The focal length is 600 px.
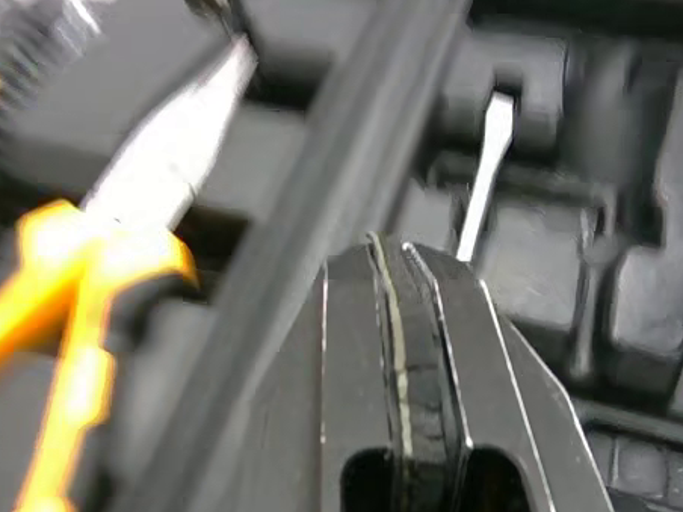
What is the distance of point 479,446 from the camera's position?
55mm

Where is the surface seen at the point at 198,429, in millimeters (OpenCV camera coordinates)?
(-25, 30, 104)

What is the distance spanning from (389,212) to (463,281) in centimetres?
5.6

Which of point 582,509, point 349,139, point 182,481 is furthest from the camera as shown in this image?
point 349,139

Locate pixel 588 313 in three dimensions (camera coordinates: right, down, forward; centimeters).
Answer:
(5.2, 1.2, 12.1)

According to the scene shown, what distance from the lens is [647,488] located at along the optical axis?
105 millimetres

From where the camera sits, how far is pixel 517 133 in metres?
0.147

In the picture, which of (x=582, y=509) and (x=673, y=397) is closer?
(x=582, y=509)

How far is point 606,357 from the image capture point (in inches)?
4.52

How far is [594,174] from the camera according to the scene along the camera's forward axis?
144 mm

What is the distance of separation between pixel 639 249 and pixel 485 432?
0.291ft

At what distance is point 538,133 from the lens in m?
0.146

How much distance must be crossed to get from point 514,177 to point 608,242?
0.027 m

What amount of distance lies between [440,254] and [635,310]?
61mm

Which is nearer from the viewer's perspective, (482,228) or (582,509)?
(582,509)

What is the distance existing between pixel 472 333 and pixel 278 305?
57 mm

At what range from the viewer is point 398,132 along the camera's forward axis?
138 mm

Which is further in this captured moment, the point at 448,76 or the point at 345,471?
the point at 448,76

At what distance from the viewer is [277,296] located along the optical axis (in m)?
0.116

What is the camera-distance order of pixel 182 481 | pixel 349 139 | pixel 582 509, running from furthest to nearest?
1. pixel 349 139
2. pixel 182 481
3. pixel 582 509

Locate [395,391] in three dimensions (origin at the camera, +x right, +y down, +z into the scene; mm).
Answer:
(5, 14, 59)

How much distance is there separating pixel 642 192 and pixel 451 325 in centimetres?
9.5

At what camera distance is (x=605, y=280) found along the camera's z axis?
0.125m
